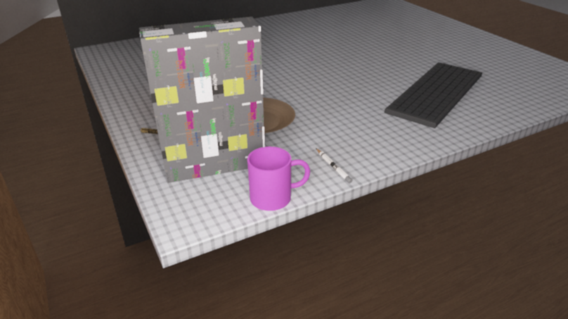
| range to the box @ x=205, y=94 | 82.8cm |
| distance from the pencil @ x=335, y=166 to the keyboard @ x=433, y=94 | 41.6cm |
| the pencil @ x=335, y=166 distance to camera | 93.7cm |
| the spot at pixel x=210, y=223 range from camera | 81.2cm |
| nearer to lens (the spot at pixel x=273, y=83 / the spot at pixel x=179, y=118) | the spot at pixel x=179, y=118 |
| the keyboard @ x=433, y=94 distance to camera | 118.4cm |
| the spot at pixel x=284, y=229 depth beyond the mug @ x=274, y=182 | 130.3cm |
| the spot at pixel x=260, y=135 depth | 91.0cm |
